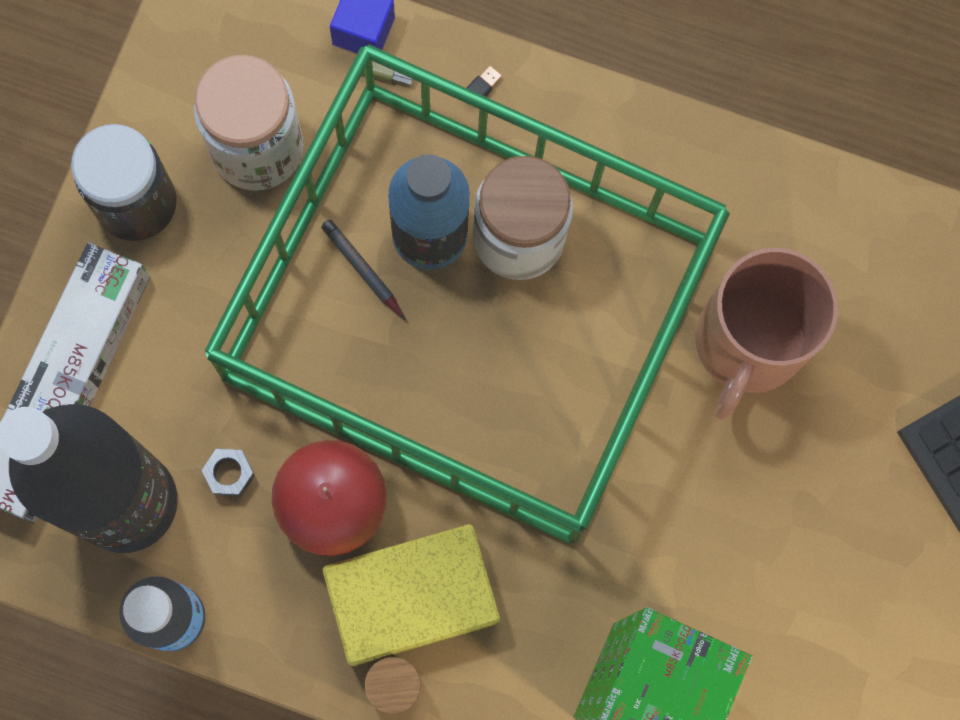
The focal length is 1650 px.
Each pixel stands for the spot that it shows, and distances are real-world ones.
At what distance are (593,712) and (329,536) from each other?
0.739 feet

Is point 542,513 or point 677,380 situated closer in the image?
point 542,513

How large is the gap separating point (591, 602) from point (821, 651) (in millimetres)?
170

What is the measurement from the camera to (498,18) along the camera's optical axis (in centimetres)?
221.7

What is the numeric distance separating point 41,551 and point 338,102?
15.34 inches

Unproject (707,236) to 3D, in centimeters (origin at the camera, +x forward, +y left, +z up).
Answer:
(116.7, -16.1, 8.8)

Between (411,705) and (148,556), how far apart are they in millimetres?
223

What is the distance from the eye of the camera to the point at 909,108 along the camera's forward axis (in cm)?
220.4

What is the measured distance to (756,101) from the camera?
2201 mm

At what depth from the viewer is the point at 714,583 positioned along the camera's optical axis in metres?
1.203

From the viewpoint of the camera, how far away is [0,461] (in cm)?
117.0

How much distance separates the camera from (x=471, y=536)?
3.845 feet

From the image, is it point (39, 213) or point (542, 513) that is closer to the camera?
point (542, 513)

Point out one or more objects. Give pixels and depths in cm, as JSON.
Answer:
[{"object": "box", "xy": [662, 673], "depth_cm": 99.5}, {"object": "mug", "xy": [766, 322], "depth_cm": 124.1}]

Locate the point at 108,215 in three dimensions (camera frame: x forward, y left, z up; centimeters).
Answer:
(117.9, 26.6, 10.3)

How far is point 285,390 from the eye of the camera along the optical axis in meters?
1.136

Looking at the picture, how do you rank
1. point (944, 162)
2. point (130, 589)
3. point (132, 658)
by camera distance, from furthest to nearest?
point (944, 162) > point (132, 658) > point (130, 589)

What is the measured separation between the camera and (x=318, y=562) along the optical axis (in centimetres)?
119.9
